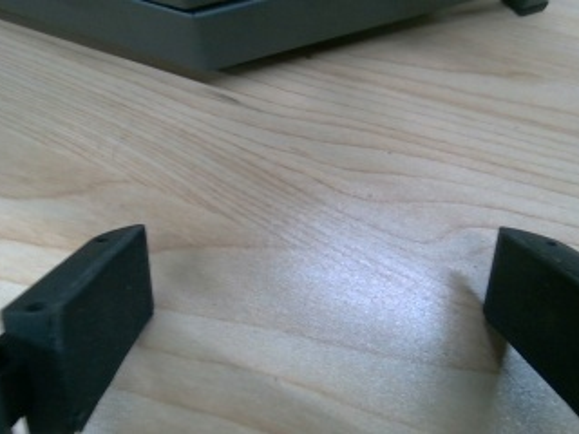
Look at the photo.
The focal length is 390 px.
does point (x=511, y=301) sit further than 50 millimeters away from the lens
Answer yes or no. Yes.
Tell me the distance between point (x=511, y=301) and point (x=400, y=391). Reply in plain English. The straight-line distance between point (x=511, y=301) and point (x=400, y=391) is 32 millimeters.
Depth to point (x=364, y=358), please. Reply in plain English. The camera is separated from point (x=364, y=358) by 93 millimeters.
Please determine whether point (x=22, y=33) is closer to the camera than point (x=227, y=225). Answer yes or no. No.
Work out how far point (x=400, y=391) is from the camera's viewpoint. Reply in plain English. Relative to the camera, point (x=400, y=391) sits at a depth of 90 millimeters.
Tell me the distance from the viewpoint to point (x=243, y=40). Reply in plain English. From the lens, point (x=243, y=40) is about 120 millimeters away.
